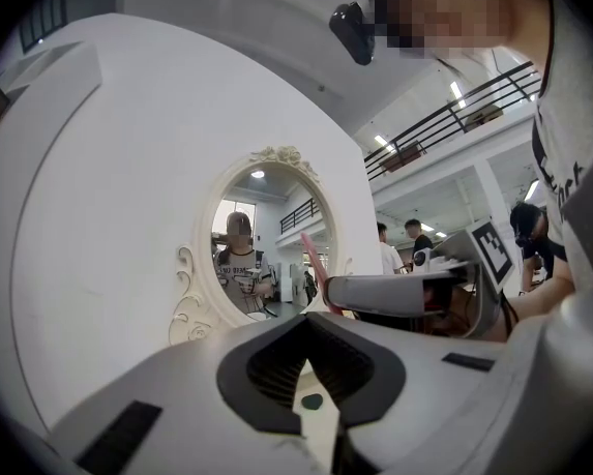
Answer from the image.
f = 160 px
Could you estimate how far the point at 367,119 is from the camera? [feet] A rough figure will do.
It's 9 feet away.
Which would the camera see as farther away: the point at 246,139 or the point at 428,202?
That's the point at 428,202.
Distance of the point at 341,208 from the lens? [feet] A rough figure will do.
It's 2 feet away.
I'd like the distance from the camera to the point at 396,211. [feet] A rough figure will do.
The camera is 11 feet from the point at 396,211.
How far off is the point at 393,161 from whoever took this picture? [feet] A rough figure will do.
9 feet, roughly.
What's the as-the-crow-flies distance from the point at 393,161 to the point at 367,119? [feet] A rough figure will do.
4 feet
